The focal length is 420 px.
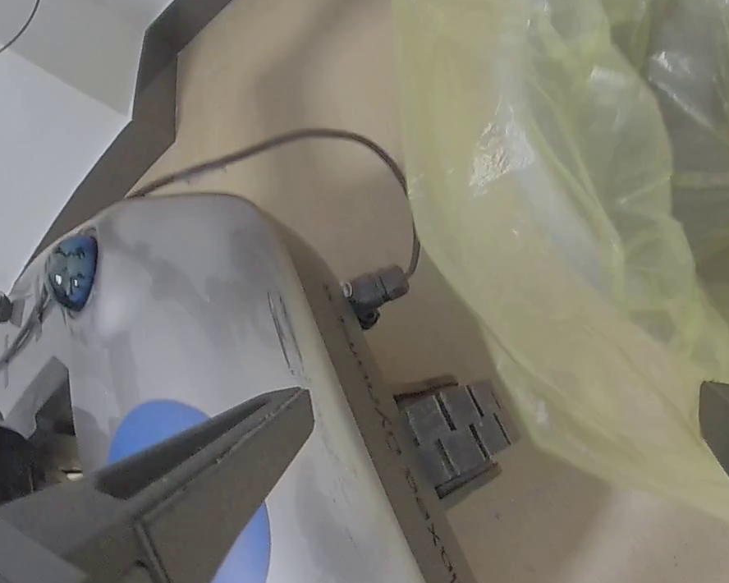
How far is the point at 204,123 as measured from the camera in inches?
28.79

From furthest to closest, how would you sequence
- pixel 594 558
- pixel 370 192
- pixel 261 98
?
pixel 261 98 → pixel 370 192 → pixel 594 558

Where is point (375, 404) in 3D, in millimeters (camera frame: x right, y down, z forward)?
(4, 54, 210)

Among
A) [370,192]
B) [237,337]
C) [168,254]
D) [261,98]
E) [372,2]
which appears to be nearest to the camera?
[237,337]

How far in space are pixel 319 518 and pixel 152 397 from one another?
8.2 centimetres

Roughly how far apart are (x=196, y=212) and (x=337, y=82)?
40.4 cm

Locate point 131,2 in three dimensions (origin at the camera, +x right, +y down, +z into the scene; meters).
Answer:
(-0.527, -0.543, 0.741)

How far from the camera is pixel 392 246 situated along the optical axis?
44.2 centimetres

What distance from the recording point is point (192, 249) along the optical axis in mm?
216

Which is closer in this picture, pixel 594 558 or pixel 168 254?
pixel 168 254

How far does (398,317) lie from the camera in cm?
41.6

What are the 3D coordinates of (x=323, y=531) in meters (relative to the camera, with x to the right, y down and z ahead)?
(-0.019, 0.089, 0.158)

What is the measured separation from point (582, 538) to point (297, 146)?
0.54 meters

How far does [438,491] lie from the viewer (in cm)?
22.6

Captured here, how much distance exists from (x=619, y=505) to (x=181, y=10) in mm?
1072

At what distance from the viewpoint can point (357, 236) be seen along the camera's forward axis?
474mm

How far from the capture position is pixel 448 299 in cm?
39.4

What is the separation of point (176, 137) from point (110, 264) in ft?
2.15

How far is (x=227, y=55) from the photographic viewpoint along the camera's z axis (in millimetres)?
744

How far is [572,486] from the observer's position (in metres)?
0.31

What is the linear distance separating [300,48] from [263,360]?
1.954ft

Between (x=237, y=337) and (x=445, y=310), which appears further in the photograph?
(x=445, y=310)

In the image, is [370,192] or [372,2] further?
[372,2]
